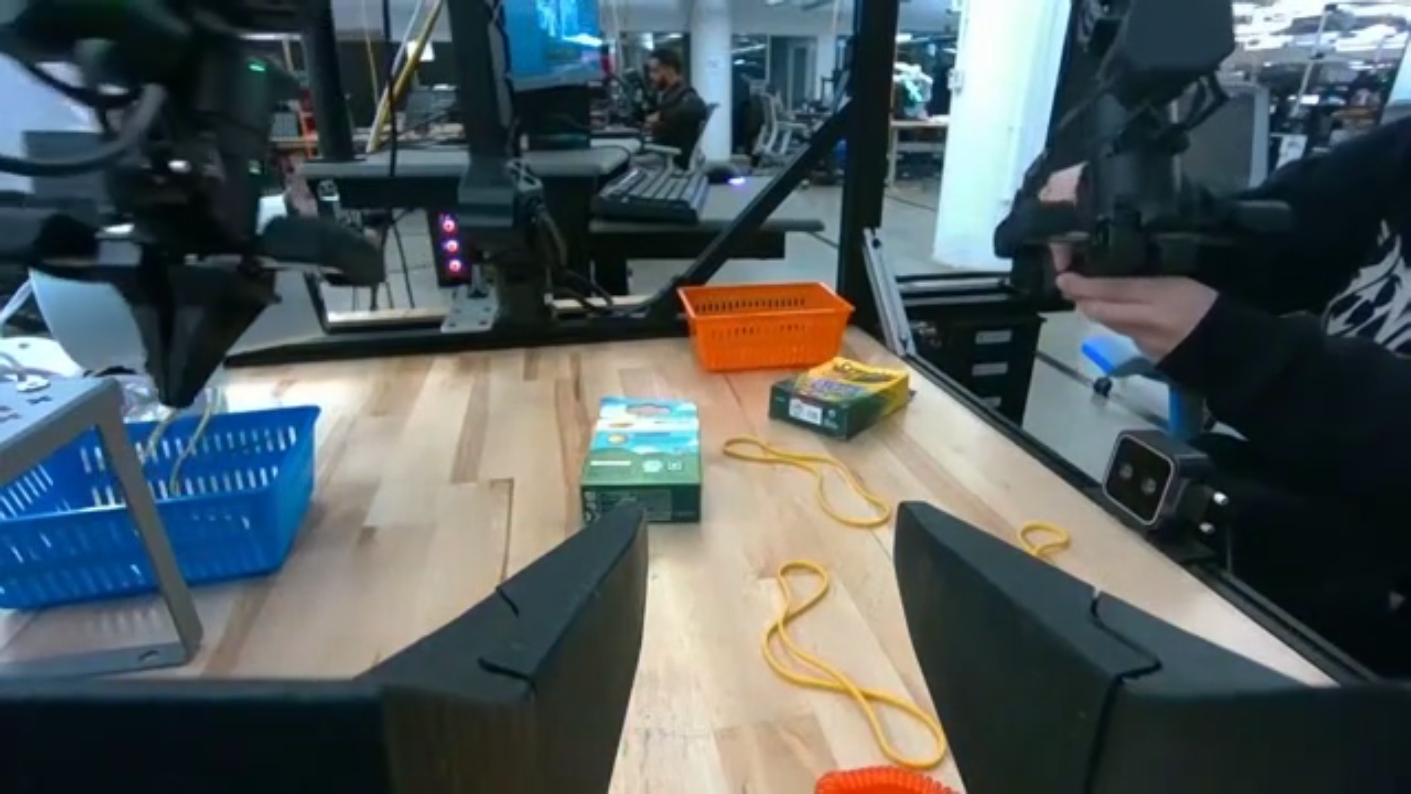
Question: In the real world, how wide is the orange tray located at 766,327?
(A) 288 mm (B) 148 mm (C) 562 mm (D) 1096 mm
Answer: (B)

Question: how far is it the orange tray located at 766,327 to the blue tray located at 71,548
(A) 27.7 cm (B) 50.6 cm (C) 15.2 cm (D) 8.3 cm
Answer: (B)

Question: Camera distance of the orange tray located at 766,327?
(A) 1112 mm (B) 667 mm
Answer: (B)

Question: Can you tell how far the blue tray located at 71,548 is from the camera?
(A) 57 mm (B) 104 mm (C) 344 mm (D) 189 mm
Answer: (C)

